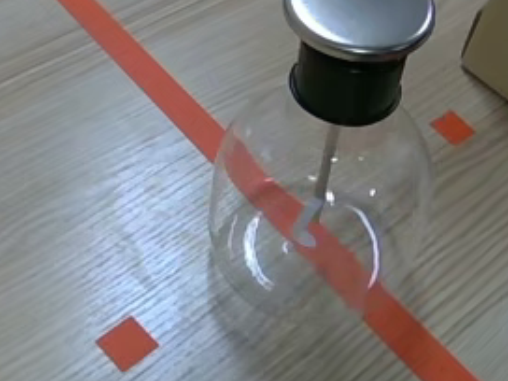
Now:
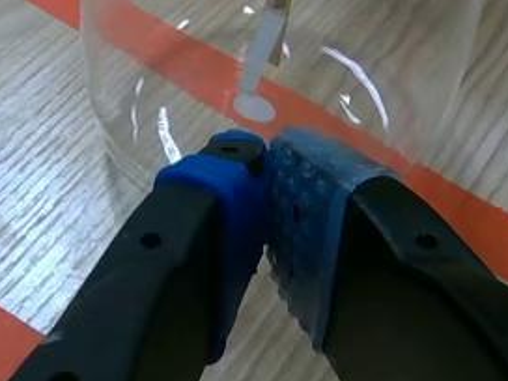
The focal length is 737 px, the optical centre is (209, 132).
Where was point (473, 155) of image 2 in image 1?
[430, 299]
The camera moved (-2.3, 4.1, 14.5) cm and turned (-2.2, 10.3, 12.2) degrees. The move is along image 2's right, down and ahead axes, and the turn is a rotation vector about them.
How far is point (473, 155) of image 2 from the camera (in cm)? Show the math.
Same point in image 1: (430, 299)
Lens distortion: small
With the camera's turn undone = (430, 299) rotated by (2.2, -10.3, -12.2) degrees = (317, 229)
Shift in x = 317 - 473 = -156 px
Pixels from centre = 317 - 209 = 108 px
Depth = (focal length * move right - pixels from centre * move ahead) / shift = (737 * (-2.3) - 108 * 14.5) / (-156) = (-1695.1 - 1566) / (-156) = -3261.1 / (-156) = 20.9 cm
